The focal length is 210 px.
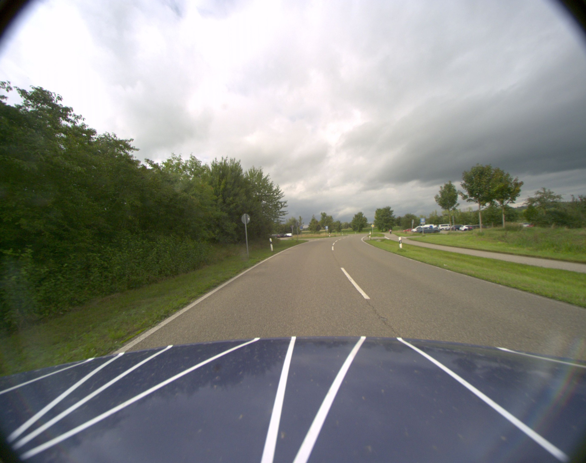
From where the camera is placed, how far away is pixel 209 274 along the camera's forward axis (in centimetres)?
869

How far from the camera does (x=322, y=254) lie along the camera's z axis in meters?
14.1

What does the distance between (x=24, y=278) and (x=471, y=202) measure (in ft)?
94.8

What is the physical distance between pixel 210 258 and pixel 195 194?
3.65 meters

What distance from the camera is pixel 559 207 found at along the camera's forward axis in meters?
25.6

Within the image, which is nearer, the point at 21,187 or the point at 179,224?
the point at 21,187

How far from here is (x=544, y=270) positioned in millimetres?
7905

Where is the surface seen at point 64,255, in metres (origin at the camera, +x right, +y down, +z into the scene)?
(-5.56, 0.53, 4.97)

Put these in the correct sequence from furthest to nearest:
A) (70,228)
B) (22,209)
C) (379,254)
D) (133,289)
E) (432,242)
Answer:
(432,242) > (379,254) > (133,289) > (70,228) > (22,209)

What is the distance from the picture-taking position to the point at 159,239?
892 centimetres

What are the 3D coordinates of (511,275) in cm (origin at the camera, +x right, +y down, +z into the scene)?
(788, 149, 747)

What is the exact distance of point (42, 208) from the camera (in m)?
4.59

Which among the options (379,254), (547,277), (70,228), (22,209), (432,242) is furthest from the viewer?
(432,242)

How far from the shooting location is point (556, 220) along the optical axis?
1037 inches

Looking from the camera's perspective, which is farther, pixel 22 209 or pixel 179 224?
pixel 179 224

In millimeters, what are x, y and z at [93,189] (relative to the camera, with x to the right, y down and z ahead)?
(-6811, -1510, 6992)

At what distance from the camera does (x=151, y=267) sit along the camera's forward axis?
6959 mm

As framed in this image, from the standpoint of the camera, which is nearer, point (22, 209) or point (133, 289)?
point (22, 209)

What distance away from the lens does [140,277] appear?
655 centimetres

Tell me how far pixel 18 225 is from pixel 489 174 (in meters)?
29.1

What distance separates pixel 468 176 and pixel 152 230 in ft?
88.1

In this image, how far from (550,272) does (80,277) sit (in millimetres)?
15116

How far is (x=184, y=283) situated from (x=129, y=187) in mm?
4407
